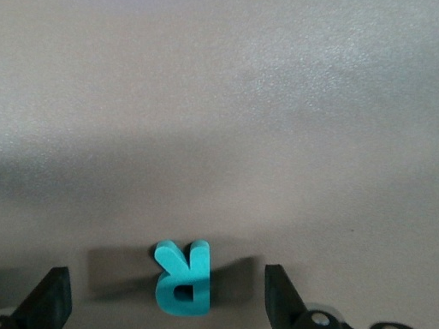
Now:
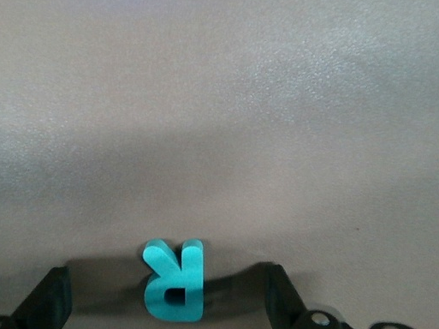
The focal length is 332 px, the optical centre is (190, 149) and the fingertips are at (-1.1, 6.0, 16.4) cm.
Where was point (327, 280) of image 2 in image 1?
[324, 278]
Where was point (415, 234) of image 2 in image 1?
[405, 235]
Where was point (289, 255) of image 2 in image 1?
[289, 255]
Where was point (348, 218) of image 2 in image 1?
[343, 220]
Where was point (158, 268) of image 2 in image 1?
[168, 267]
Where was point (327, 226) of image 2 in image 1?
[324, 228]
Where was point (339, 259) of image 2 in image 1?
[335, 258]
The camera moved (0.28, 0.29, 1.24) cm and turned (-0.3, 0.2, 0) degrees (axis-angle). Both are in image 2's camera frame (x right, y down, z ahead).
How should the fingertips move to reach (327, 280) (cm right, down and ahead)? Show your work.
Same point in image 1: (324, 278)
Lens distortion: small
With the camera's turn undone = (324, 278) rotated by (0.3, -0.2, 0) degrees = (322, 276)
Disparity in x = 322 - 327 = -5 px, too small to triangulate
Estimated depth ≈ 14.7 cm
Right of the camera = (x - centre x) · depth / focal length = (327 - 190) · 14.7 / 332 = 6.1 cm
Down from the camera = (y - centre y) · depth / focal length = (280 - 149) · 14.7 / 332 = 5.8 cm
Offset = (right, down, depth) - fingertips = (6.1, 5.8, 14.7) - (-1.1, 6.0, 16.4) = (7.2, -0.2, -1.7) cm
Between the fingers? no
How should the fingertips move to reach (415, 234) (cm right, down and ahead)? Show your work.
Same point in image 1: (405, 235)
Lens distortion: small
With the camera's turn undone = (405, 235) rotated by (0.3, -0.2, 0) degrees = (403, 233)
Disparity in x = 403 - 415 = -12 px
Pixels from centre = 403 - 190 = 213 px
Depth = (focal length · move right - pixels from centre · move ahead) / disparity = (332 · 0.28 - 213 · 1.24) / (-12) = (92.96 - 264.12) / (-12) = -171.16 / (-12) = 14.3 cm
Right of the camera = (x - centre x) · depth / focal length = (415 - 190) · 14.3 / 332 = 9.7 cm
Down from the camera = (y - centre y) · depth / focal length = (234 - 149) · 14.3 / 332 = 3.7 cm
Offset = (right, down, depth) - fingertips = (9.7, 3.7, 14.3) - (-1.1, 6.0, 16.4) = (10.8, -2.3, -2.1) cm
Between the fingers? no
